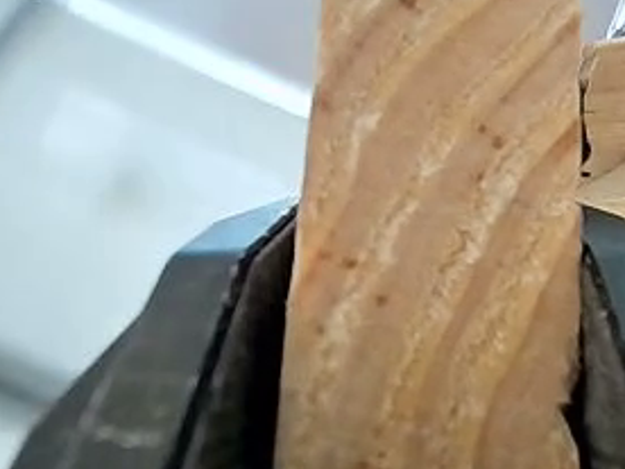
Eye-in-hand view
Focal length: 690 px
Operator: Does this frame include the board? (yes/no)
Robot: Yes
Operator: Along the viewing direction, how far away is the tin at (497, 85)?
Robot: I'd need a view that shows the tin, and this one doesn't.
Operator: How far is it from the spot at (544, 220) over to the spot at (456, 413)?
Robot: They're about 0.022 metres apart.
Operator: Give me the range from the camera to the spot at (508, 191).
Robot: Roughly 0.072 metres.
